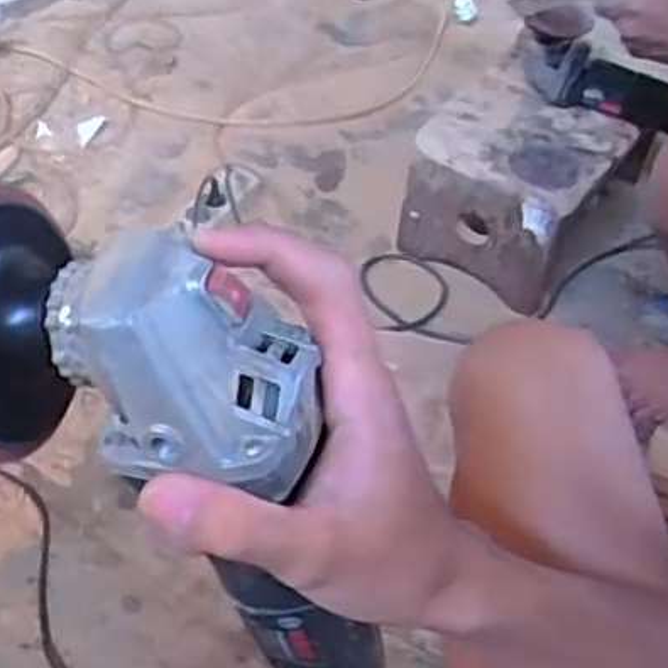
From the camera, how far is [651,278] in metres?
1.420

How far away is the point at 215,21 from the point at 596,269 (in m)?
0.855

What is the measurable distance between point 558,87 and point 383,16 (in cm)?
62.5

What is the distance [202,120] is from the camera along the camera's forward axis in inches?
62.46

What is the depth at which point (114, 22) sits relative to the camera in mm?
1771

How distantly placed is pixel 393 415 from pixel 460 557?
63mm

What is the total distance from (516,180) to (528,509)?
0.709 metres

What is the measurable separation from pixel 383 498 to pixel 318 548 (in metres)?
0.032

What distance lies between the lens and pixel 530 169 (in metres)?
1.225

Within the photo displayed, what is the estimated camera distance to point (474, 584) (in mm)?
359

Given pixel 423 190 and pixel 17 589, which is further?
pixel 423 190

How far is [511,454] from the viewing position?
586 millimetres

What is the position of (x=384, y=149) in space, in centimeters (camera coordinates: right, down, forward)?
(8.2, -29.7, 157.0)

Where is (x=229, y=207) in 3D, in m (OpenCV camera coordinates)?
(-0.149, -0.180, 1.373)

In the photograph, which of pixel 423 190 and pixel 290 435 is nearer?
pixel 290 435

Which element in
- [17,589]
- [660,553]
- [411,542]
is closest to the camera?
[411,542]

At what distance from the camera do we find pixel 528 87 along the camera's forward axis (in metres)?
1.333

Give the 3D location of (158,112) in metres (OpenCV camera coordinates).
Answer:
(-0.288, -0.362, 1.584)

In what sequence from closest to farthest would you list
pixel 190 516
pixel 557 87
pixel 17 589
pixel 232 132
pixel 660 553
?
1. pixel 190 516
2. pixel 660 553
3. pixel 17 589
4. pixel 557 87
5. pixel 232 132

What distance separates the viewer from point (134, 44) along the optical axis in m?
1.711

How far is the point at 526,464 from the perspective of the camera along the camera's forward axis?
580 millimetres

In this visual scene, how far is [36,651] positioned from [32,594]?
2.50 inches

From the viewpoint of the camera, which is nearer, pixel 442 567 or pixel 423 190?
pixel 442 567
